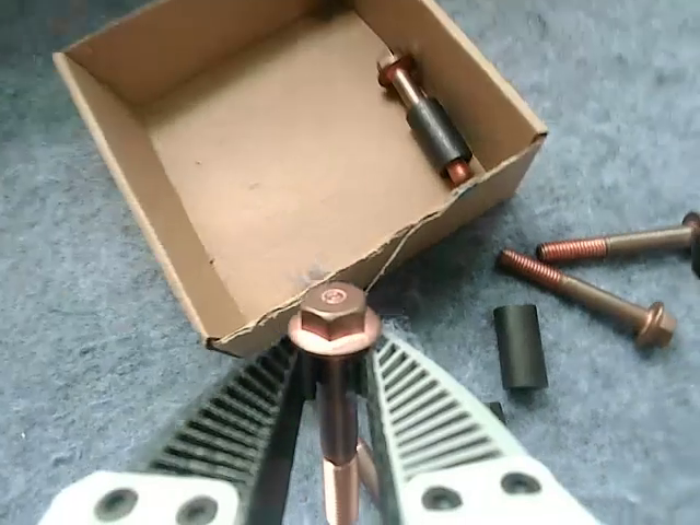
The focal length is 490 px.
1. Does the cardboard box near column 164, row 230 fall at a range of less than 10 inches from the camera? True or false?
true
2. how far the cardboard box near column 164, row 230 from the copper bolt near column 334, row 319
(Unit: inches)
Going straight from the cardboard box near column 164, row 230 to the copper bolt near column 334, row 319 covers 4.7 inches.
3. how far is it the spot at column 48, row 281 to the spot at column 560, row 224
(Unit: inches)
The estimated distance from the spot at column 560, row 224 to the spot at column 48, row 281 is 9.8 inches.
